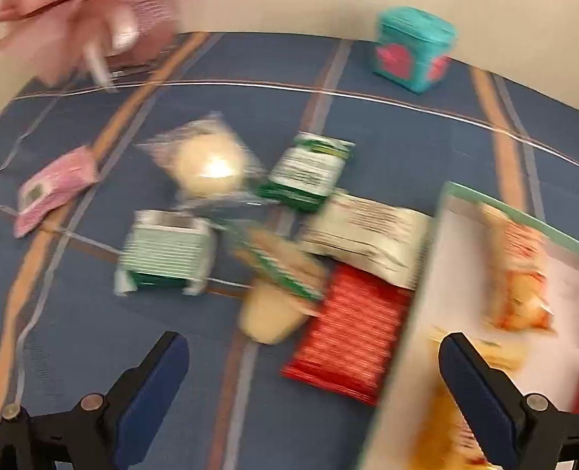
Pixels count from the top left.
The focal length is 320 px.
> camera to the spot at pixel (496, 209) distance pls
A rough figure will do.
Roughly 8 inches from the viewpoint.
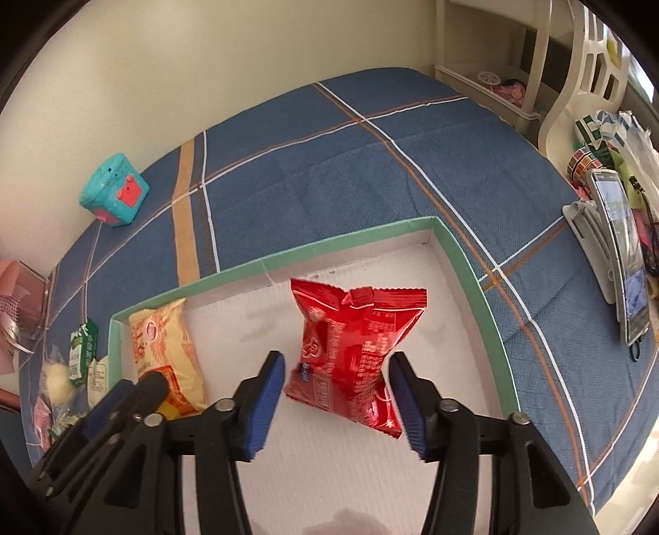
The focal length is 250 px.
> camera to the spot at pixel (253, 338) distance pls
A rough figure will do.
Roughly 7 inches from the viewpoint.
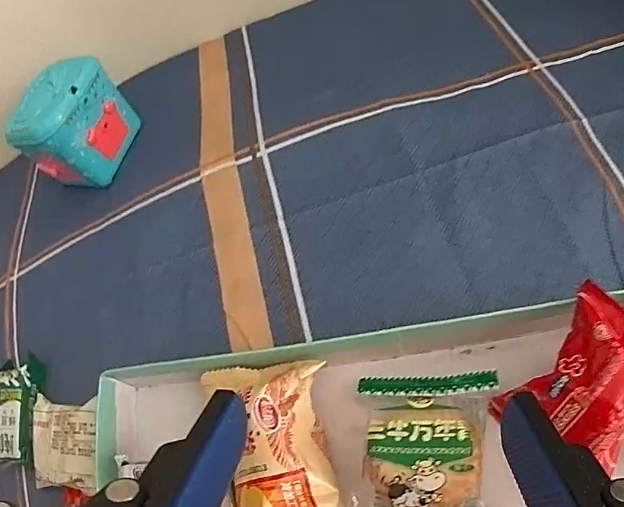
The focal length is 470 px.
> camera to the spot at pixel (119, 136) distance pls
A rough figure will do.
Roughly 14 inches from the viewpoint.
